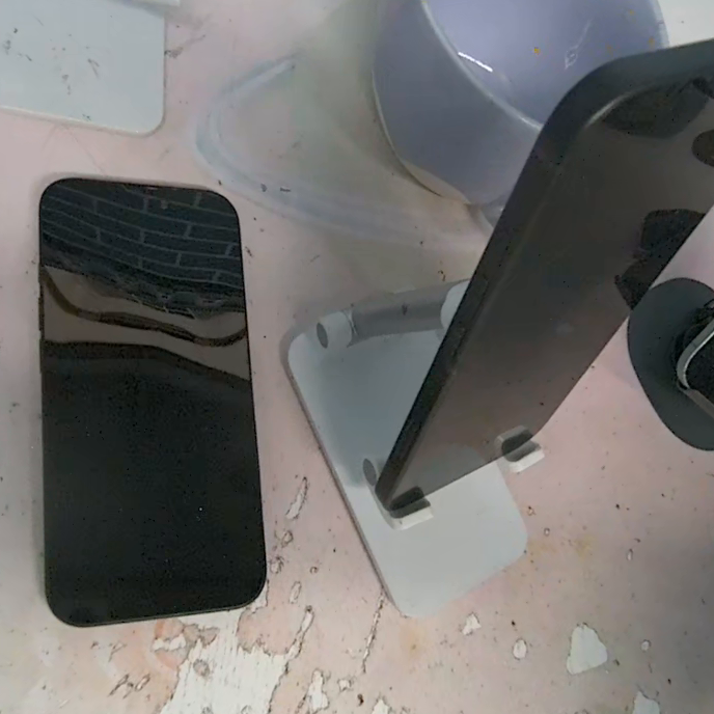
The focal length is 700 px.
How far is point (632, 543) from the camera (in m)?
0.312
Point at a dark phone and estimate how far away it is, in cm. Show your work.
Location: (147, 389)
Endpoints: (145, 185), (155, 618)
Apparent size = sqrt((155 - 145)^2 + (618 - 185)^2) = 433 px
Actual size ≈ 14.8 cm
Distance = focal length * actual size / apparent size = 700 * 14.8 / 433 = 23.9 cm
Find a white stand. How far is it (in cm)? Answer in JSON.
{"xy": [362, 355], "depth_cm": 27.8}
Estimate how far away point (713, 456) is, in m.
0.343
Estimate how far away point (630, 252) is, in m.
0.170
